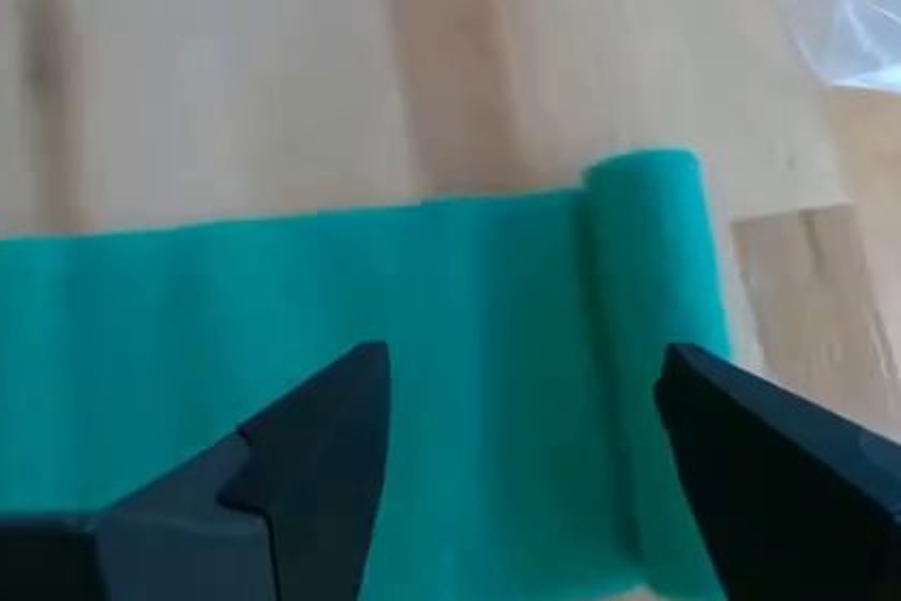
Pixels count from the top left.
Prompt: what's the in-plane offset to the teal bandage roll at (5, 374) from the tool tip's line
Use a full sentence.
Response: To point right at the teal bandage roll at (5, 374), I need to shift 10.7 centimeters left and 1.9 centimeters down.

Prompt: Determine if the end effector, advanced 1 centimeter along its pointing direction, would still be short of the teal bandage roll at (5, 374). (Y/N)
Response: Y

